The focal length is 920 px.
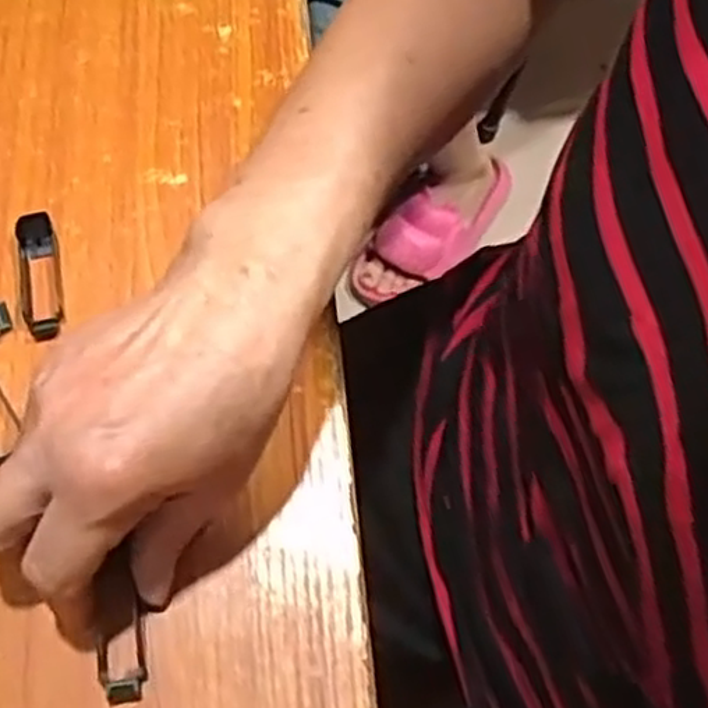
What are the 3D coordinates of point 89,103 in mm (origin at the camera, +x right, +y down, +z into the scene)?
(-130, -123, 431)

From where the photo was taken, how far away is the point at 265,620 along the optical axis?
1.135 ft

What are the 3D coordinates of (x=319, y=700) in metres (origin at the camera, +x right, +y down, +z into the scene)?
(-0.013, 0.119, 0.336)

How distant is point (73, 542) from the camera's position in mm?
288

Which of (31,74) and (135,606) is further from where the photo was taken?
(31,74)

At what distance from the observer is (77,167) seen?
418mm

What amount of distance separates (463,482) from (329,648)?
0.132m

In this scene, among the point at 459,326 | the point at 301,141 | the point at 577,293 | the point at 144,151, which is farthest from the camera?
the point at 459,326

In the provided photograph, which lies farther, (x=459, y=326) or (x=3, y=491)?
(x=459, y=326)

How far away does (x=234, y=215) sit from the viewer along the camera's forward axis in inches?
12.22

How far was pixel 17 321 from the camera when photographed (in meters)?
0.385

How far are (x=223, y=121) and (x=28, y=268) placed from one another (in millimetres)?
116

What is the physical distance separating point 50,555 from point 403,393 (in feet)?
0.863

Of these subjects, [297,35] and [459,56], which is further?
[297,35]

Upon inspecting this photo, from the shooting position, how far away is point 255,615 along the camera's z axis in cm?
34.7

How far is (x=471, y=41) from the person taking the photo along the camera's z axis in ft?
1.131

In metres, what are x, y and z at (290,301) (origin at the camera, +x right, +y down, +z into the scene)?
(-0.021, -0.018, 0.305)

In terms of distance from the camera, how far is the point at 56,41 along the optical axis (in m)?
0.442

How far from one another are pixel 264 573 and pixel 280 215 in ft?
0.444

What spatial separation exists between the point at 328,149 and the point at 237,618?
173 mm

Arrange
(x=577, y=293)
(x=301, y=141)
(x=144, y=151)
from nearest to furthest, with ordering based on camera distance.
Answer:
(x=577, y=293)
(x=301, y=141)
(x=144, y=151)

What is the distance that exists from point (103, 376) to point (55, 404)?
0.018 meters

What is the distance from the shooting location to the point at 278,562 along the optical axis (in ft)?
1.159
